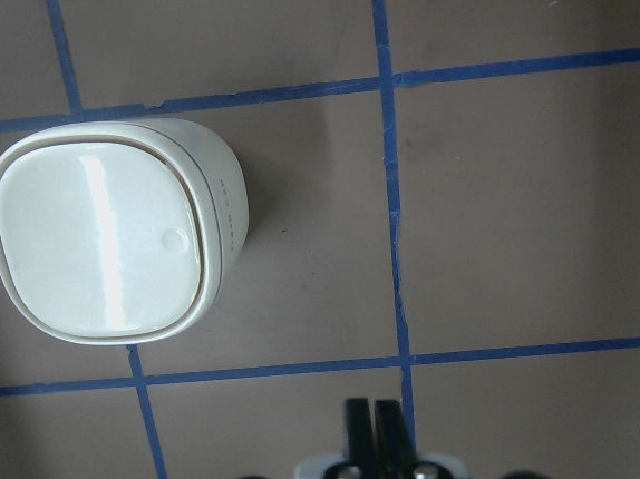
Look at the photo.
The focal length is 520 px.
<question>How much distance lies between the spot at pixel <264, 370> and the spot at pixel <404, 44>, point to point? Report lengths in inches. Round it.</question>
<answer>roughly 12 in</answer>
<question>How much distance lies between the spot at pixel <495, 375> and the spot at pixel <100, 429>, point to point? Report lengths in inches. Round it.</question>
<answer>roughly 14 in</answer>
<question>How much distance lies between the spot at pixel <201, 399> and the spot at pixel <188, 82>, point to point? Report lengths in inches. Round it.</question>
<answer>roughly 11 in</answer>
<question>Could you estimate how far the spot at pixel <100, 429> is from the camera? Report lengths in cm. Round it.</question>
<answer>That's 49 cm.</answer>
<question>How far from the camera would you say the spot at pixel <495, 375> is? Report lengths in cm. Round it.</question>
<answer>It's about 45 cm away.</answer>
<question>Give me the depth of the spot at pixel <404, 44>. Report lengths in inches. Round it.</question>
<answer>Approximately 15 in.</answer>
